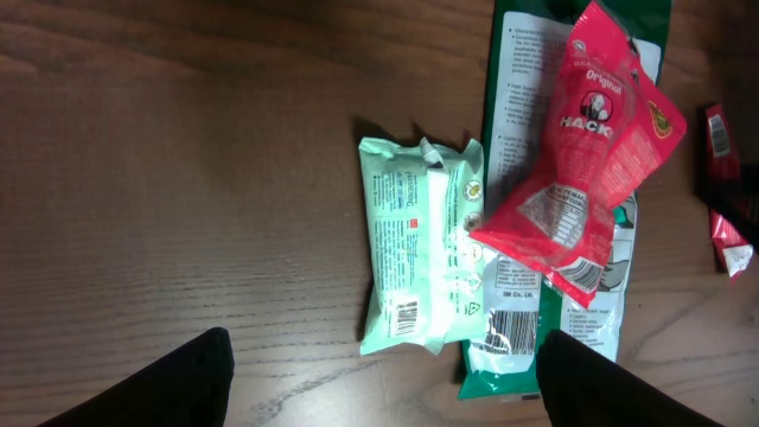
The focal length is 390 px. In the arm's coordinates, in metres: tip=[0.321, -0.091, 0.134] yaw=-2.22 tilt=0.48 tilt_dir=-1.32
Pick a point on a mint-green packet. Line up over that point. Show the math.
Mint-green packet: at (422, 179)
Going straight down, the gripper lands at: (307, 249)
Offset right in the picture ≈ 0.063 m
Offset up in the picture ≈ 0.043 m
Picture right, in the arm's axes = (cos(yaw), sin(yaw)) = (cos(-2.22), sin(-2.22)) = (-0.605, -0.797)
Picture up, in the arm's axes = (-sin(yaw), cos(yaw)) = (0.797, -0.605)
Move = offset right × picture right + offset up × picture up = 0.063 × (-0.605, -0.797) + 0.043 × (0.797, -0.605) = (-0.004, -0.076) m
Target = tip + move = (0.321, -0.091) + (-0.004, -0.076) = (0.317, -0.167) m
Distance to move = √((-0.004)² + (-0.076)²) = 0.076 m
Already lined up (within 0.02 m)? 0.076 ≥ 0.02, so no
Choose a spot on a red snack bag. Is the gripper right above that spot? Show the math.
Red snack bag: at (614, 123)
Going straight down, the gripper lands at: (307, 249)
Offset right in the picture ≈ 0.161 m
Offset up in the picture ≈ 0.074 m
Picture right, in the arm's axes = (cos(yaw), sin(yaw)) = (cos(-2.22), sin(-2.22)) = (-0.605, -0.797)
Picture up, in the arm's axes = (-sin(yaw), cos(yaw)) = (0.797, -0.605)
Move = offset right × picture right + offset up × picture up = 0.161 × (-0.605, -0.797) + 0.074 × (0.797, -0.605) = (-0.038, -0.173) m
Target = tip + move = (0.321, -0.091) + (-0.038, -0.173) = (0.283, -0.264) m
Distance to move = √((-0.038)² + (-0.173)²) = 0.177 m
Lined up (within 0.02 m)? 0.177 ≥ 0.02, so no
